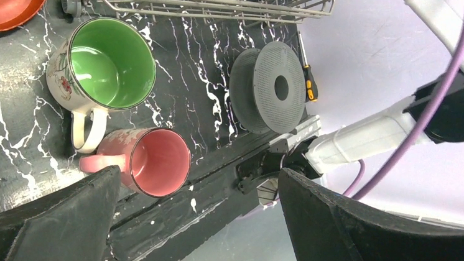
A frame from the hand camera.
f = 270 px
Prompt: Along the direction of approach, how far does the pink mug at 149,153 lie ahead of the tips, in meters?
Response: 0.170 meters

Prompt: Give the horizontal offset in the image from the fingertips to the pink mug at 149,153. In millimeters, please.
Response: left: 79 millimeters

